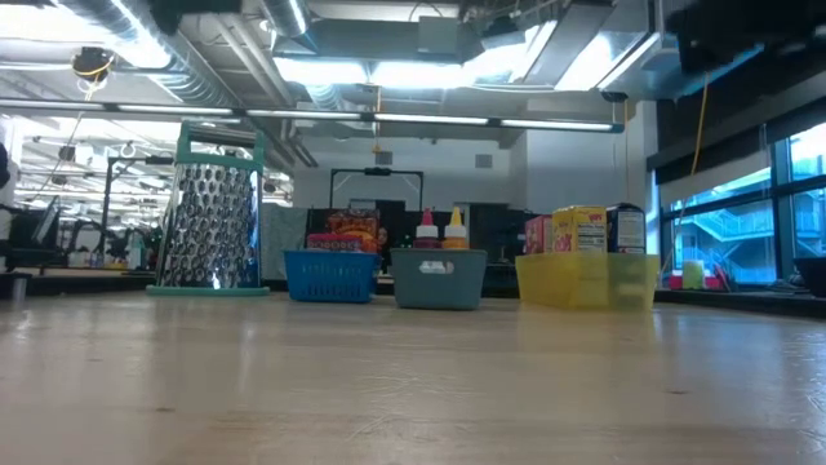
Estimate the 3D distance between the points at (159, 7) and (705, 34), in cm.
53.7
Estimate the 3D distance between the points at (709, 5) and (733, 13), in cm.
1.7
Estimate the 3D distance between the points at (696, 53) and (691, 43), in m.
0.01
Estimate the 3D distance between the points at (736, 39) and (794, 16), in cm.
3.7
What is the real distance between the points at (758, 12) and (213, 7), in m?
0.48
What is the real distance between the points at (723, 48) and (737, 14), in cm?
3.6
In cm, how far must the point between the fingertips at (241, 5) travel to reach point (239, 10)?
0.6
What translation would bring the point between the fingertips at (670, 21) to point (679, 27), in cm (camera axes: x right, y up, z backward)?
0.4, -0.7, 0.4
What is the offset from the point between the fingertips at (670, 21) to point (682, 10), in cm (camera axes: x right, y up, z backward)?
0.5, 0.4, 0.6
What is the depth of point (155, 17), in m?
0.47
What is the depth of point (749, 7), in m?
0.29
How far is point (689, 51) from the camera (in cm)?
39.5
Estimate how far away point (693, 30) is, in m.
0.30
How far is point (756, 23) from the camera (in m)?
0.29
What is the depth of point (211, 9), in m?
0.44
